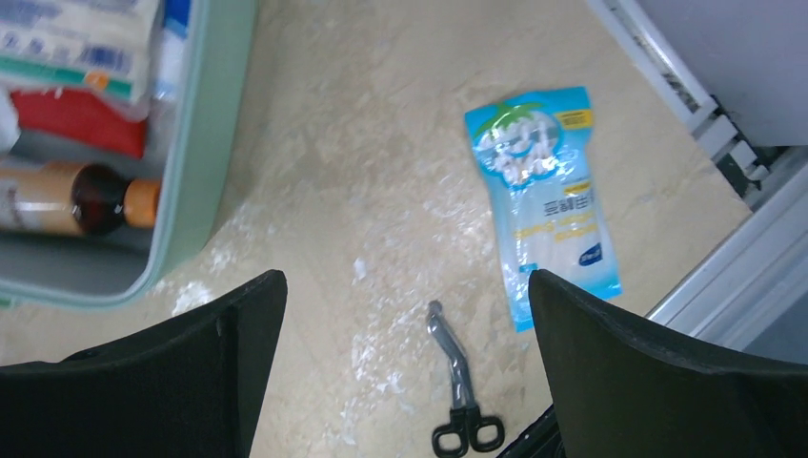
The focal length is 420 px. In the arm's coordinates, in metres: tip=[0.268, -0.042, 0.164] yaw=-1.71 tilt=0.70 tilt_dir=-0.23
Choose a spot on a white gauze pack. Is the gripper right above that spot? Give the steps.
White gauze pack: pixel (529, 131)
Going straight down, the gripper lands at: (393, 214)
Error right in the image ~ 0.094 m
Error up in the image ~ 0.059 m
Image right, in the arm's axes = (cos(yaw), sin(yaw)) = (cos(-1.71), sin(-1.71)) = (-0.139, -0.990)
Image up, in the arm's axes = (-sin(yaw), cos(yaw)) = (0.990, -0.139)
Move = error right * image right + error up * image up = 0.094 * (-0.139, -0.990) + 0.059 * (0.990, -0.139) = (0.045, -0.101) m
Goal = tip + move = (0.268, -0.042) + (0.045, -0.101) = (0.313, -0.143) m
Distance to move = sqrt(0.045**2 + (-0.101)**2) = 0.111 m
Lined up (within 0.02 m)? 0.111 >= 0.02, so no
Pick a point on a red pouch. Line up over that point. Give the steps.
Red pouch: pixel (69, 114)
Going straight down, the gripper lands at: (393, 214)
Error right in the image ~ -0.191 m
Error up in the image ~ 0.068 m
Image right, in the arm's axes = (cos(yaw), sin(yaw)) = (cos(-1.71), sin(-1.71)) = (-0.139, -0.990)
Image up, in the arm's axes = (-sin(yaw), cos(yaw)) = (0.990, -0.139)
Move = error right * image right + error up * image up = -0.191 * (-0.139, -0.990) + 0.068 * (0.990, -0.139) = (0.094, 0.180) m
Goal = tip + move = (0.268, -0.042) + (0.094, 0.180) = (0.362, 0.138) m
Distance to move = sqrt(0.094**2 + 0.180**2) = 0.203 m
Lined up already (within 0.02 m)? 0.203 >= 0.02, so no
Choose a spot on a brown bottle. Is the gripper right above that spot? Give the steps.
Brown bottle: pixel (63, 197)
Going straight down, the gripper lands at: (393, 214)
Error right in the image ~ -0.187 m
Error up in the image ~ 0.021 m
Image right, in the arm's axes = (cos(yaw), sin(yaw)) = (cos(-1.71), sin(-1.71)) = (-0.139, -0.990)
Image up, in the arm's axes = (-sin(yaw), cos(yaw)) = (0.990, -0.139)
Move = error right * image right + error up * image up = -0.187 * (-0.139, -0.990) + 0.021 * (0.990, -0.139) = (0.047, 0.182) m
Goal = tip + move = (0.268, -0.042) + (0.047, 0.182) = (0.315, 0.140) m
Distance to move = sqrt(0.047**2 + 0.182**2) = 0.188 m
Lined up (within 0.02 m)? 0.188 >= 0.02, so no
